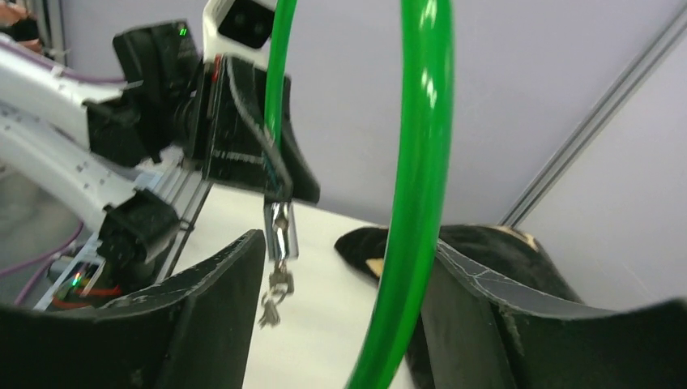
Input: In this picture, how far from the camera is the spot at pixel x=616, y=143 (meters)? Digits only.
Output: 0.680
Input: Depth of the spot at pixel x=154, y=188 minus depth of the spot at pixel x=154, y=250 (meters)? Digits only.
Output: 0.234
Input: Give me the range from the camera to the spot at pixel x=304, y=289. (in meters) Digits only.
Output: 0.620
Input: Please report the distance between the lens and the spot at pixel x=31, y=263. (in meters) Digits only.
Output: 0.486
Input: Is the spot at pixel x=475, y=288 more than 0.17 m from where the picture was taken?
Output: No
